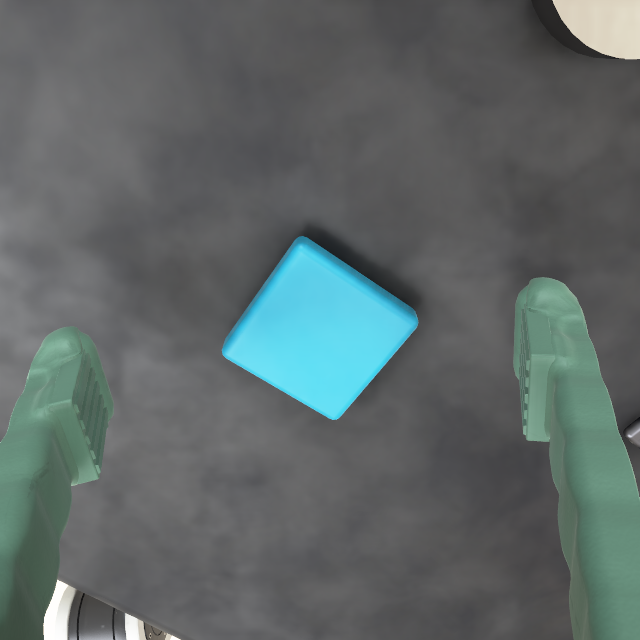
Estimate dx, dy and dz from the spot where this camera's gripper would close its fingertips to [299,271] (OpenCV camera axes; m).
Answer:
(-0.002, -0.024, 0.005)

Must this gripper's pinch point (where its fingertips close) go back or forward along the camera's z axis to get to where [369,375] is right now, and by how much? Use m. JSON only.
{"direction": "forward", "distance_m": 0.021}

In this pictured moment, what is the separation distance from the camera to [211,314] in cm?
20.1

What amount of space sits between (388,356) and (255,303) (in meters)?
0.049

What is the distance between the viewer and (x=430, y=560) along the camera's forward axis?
0.826ft

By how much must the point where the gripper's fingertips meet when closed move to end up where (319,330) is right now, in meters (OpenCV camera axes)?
(0.004, -0.005, 0.013)

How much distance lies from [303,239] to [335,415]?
0.213 feet

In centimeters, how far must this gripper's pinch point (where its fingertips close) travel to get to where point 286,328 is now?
1.6

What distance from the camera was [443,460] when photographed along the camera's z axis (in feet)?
0.749

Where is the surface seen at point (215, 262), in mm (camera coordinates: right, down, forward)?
(-35, -19, 192)

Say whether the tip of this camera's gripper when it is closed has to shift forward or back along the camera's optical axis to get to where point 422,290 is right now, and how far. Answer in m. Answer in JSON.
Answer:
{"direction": "forward", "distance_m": 0.020}

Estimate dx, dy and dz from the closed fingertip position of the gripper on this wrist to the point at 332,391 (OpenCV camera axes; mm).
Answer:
(9, 16, 24)

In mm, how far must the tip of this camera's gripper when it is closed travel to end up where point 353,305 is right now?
23

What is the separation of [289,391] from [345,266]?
4.9 cm

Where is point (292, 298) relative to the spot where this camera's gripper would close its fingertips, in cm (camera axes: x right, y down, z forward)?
(-0.5, -1.6, 0.9)

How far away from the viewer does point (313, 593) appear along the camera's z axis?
26.0cm

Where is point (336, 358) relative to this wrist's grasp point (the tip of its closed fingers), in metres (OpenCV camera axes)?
(0.010, 0.004, 0.018)

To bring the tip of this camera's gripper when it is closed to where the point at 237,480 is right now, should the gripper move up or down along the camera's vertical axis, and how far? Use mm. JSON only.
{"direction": "down", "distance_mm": 57}

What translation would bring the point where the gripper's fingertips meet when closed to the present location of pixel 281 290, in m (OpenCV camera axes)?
(-0.008, -0.018, 0.007)

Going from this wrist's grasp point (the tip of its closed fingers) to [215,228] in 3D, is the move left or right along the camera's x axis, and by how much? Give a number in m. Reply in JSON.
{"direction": "left", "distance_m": 0.030}
